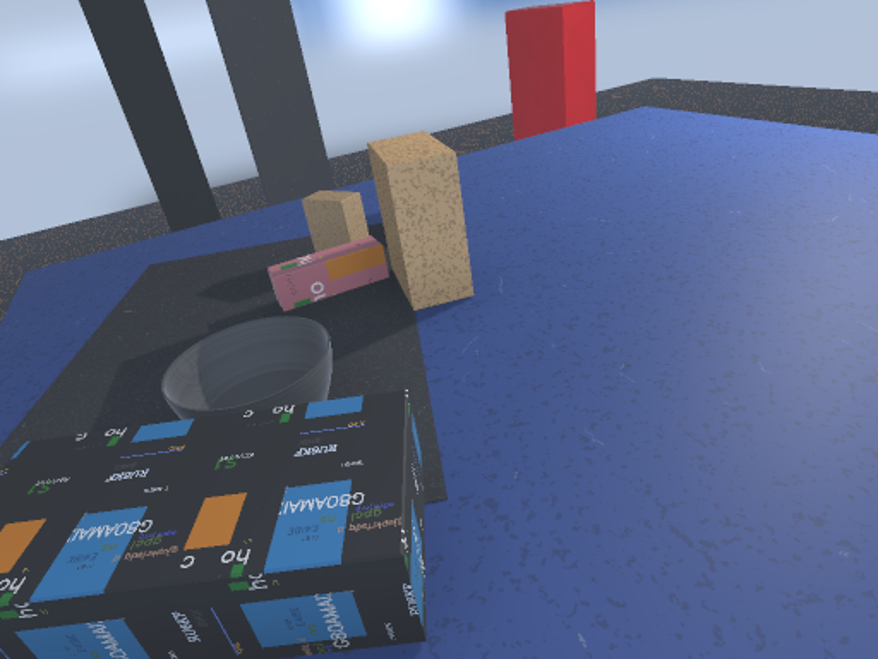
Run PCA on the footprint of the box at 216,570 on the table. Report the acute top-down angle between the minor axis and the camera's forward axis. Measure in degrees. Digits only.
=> 2
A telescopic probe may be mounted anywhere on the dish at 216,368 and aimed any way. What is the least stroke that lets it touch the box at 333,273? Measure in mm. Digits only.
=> 79
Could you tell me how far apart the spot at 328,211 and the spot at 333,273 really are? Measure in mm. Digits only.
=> 66
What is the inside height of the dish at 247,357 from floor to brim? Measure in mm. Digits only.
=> 30
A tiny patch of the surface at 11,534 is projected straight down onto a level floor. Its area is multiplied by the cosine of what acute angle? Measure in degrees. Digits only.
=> 0
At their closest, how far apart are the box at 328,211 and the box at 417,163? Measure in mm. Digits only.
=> 36
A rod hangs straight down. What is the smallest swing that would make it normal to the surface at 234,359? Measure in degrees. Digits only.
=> 72
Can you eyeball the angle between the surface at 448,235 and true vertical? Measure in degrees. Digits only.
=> 0
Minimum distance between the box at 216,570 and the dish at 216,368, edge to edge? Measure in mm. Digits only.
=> 13
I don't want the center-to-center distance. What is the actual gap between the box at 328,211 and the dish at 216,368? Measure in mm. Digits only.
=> 148
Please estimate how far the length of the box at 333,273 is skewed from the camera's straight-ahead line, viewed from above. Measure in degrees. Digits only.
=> 69
